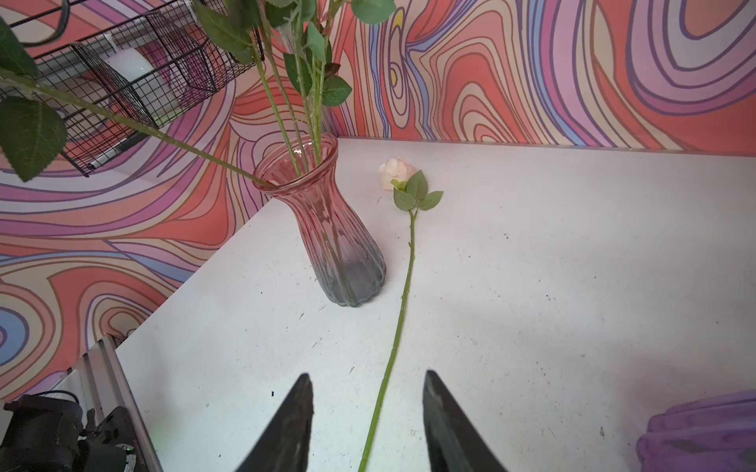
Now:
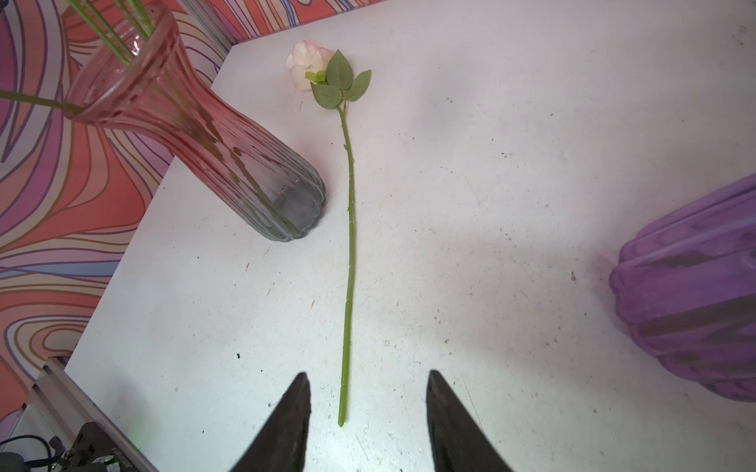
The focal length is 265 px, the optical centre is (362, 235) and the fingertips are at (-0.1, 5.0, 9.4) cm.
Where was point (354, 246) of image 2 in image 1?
[400, 331]
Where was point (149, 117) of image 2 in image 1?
[301, 199]
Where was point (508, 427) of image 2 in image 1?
out of view
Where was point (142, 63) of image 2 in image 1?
[316, 172]
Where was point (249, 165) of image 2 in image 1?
[340, 240]
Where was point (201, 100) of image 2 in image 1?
[331, 193]
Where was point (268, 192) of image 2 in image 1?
[346, 262]
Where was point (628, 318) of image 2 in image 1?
out of view
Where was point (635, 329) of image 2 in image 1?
out of view
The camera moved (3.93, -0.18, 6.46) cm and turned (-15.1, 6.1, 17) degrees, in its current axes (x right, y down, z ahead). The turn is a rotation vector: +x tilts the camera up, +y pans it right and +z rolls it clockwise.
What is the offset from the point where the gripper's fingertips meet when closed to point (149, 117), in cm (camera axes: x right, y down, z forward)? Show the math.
Same point in image 1: (301, 199)
Lens distortion: small
Without the rotation = (301, 199) rotated by (15.1, -6.1, -17) degrees = (246, 149)
Disparity in x = 246 − 149 = 97 px
Pixels from centre = 246 − 362 = -116 px
Depth = (focal length × move right − pixels from centre × move ahead) ÷ disparity = (265 × 3.93 − (-116) × 6.46) ÷ 97 = (1041.45 − (-749.36)) ÷ 97 = 1790.81 ÷ 97 = 18.5 cm
Right of the camera ≈ -14.9 cm
Down from the camera ≈ -7.8 cm
Offset = (right, down, depth) − fingertips = (-14.9, -7.8, 18.5) − (-0.1, 5.0, 9.4) = (-14.8, -12.8, 9.1) cm
Would closing now pinch that exact spot? no
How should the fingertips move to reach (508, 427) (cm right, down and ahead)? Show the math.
Same point in image 1: out of view, so can't triangulate
Depth ≈ 19.6 cm
Right of the camera ≈ 10.9 cm
Down from the camera ≈ 13.4 cm
Offset = (right, down, depth) − fingertips = (10.9, 13.4, 19.6) − (-0.1, 5.0, 9.4) = (11.0, 8.4, 10.2) cm
Would closing now pinch that exact spot? no
